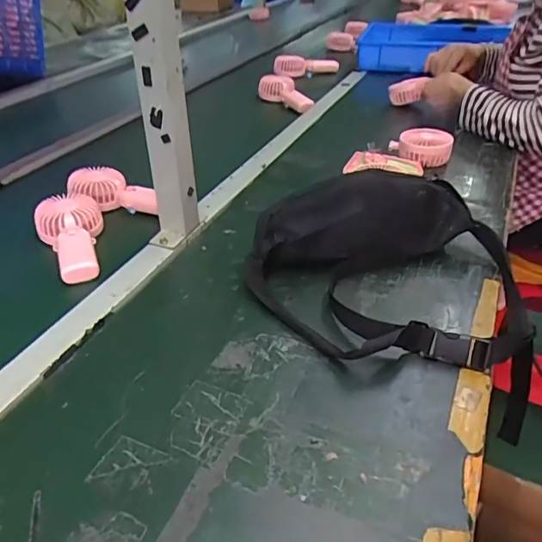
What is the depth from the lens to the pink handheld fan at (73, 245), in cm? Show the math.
Edges: (68, 194), (68, 284)
Real span across the line of sight ~ 11.9 cm
Apparent span = 284 - 194 = 90 px
Focal length ~ 520 px
Depth = focal length * real span / apparent span = 520 * 11.9 / 90 = 68.8 cm
